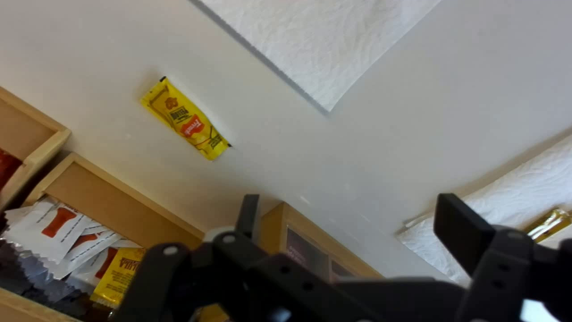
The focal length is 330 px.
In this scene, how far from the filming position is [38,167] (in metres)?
0.275

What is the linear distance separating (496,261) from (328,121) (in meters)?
0.192

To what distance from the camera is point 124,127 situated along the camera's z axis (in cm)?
28.9

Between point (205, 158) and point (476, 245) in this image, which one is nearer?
point (476, 245)

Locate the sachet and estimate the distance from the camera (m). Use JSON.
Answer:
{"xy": [186, 118], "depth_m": 0.273}

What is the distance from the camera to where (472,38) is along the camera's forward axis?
0.753ft

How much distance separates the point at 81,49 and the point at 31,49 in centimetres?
4.0

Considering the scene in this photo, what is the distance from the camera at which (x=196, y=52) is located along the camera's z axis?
24.7 cm

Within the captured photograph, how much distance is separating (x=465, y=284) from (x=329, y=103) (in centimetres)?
29.4

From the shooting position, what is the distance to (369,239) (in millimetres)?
356

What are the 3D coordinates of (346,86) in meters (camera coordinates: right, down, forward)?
(0.045, -0.058, 0.250)

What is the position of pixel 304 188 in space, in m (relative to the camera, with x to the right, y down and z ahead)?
(0.016, 0.025, 0.319)

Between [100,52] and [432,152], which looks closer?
[100,52]

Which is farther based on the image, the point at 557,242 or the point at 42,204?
the point at 557,242

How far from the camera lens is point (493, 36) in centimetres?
22.8

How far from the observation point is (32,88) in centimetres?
27.2

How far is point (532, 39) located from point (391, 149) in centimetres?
12.4

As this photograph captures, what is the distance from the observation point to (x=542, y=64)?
0.780ft
